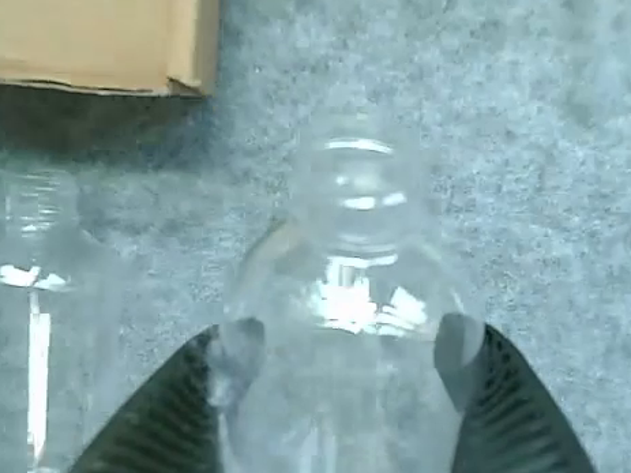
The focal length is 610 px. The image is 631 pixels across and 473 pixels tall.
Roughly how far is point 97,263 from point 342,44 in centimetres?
9.8

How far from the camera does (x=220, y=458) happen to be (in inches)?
3.73

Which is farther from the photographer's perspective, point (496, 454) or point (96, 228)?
point (96, 228)

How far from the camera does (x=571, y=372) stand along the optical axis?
0.20 metres

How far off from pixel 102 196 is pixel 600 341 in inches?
6.33

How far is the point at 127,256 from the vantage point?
0.19 m

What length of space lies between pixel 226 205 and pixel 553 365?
11.6cm

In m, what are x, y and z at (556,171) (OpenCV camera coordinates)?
(0.074, -0.020, 0.182)

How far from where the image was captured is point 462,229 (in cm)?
18.7

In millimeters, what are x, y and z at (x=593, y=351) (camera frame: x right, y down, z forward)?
(90, 37, 193)

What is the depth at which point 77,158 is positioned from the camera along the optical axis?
0.19 metres

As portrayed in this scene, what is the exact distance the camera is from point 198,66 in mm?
146

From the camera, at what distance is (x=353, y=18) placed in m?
0.17

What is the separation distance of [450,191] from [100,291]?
0.362ft

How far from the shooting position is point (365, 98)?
7.08 inches

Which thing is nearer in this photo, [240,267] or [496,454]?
[496,454]

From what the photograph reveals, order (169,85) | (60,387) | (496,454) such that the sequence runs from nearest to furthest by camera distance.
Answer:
(496,454) → (169,85) → (60,387)

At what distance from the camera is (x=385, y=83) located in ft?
0.59

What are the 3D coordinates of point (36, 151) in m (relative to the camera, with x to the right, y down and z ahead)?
(-0.081, -0.025, 0.186)

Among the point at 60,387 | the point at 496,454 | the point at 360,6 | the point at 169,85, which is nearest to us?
the point at 496,454

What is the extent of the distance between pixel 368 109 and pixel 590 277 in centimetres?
8.8

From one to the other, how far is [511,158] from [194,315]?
109mm

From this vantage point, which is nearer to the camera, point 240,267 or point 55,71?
point 55,71
